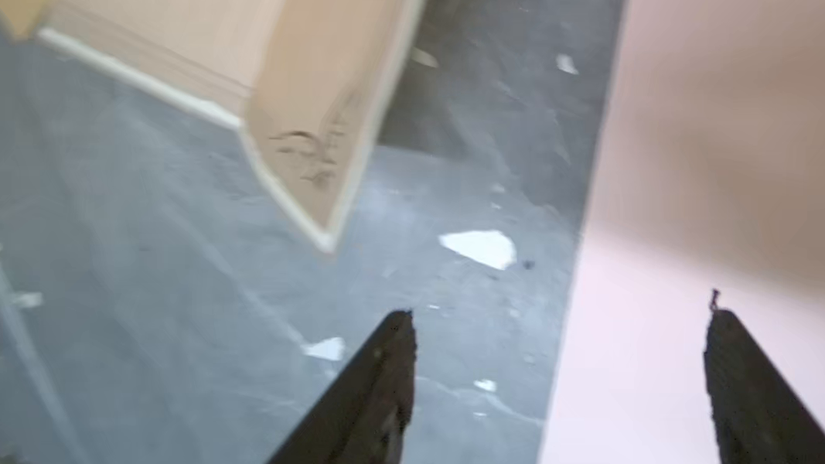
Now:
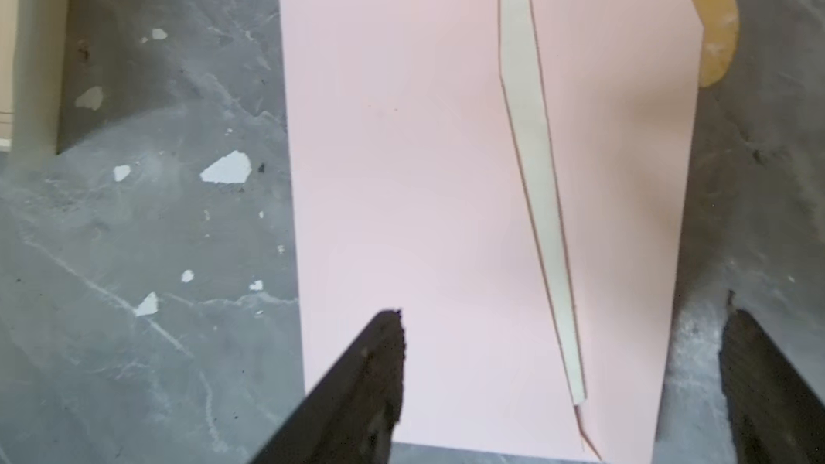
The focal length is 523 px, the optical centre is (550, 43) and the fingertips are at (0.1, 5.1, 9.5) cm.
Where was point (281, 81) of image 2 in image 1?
[585, 184]
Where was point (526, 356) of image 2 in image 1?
out of view
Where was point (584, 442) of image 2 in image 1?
out of view
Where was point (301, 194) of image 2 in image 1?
[580, 314]
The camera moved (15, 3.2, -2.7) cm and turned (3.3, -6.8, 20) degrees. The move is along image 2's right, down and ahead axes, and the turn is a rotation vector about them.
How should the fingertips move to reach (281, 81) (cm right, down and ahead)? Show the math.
Same point in image 1: (585, 184)
Lens distortion: small
Without the rotation = (585, 184) rotated by (-3.3, 6.8, -20) degrees = (702, 187)
Disparity in x = 702 − 281 = 421 px
Pixels from centre = 702 − 550 = 152 px
Depth = (focal length × move right − pixels from centre × move ahead) / disparity = (523 × 15 − 152 × (-2.7)) / 421 = (7845 − (-410.4)) / 421 = 8255.4 / 421 = 19.6 cm
Right of the camera = (x − centre x) × depth / focal length = (281 − 550) × 19.6 / 523 = -10.1 cm
Down from the camera = (y − centre y) × depth / focal length = (81 − 43) × 19.6 / 523 = 1.4 cm
Offset = (right, down, depth) − fingertips = (-10.1, 1.4, 19.6) − (0.1, 5.1, 9.5) = (-10.2, -3.7, 10.1) cm
Would closing now pinch that exact spot? no
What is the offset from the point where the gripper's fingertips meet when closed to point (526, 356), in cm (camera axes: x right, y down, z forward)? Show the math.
Same point in image 1: out of view, so can't triangulate
Depth ≈ 16.1 cm
Right of the camera ≈ -0.8 cm
Down from the camera ≈ 9.0 cm
Offset = (right, down, depth) − fingertips = (-0.8, 9.0, 16.1) − (0.1, 5.1, 9.5) = (-0.9, 3.9, 6.6) cm
Would closing now pinch that exact spot? no
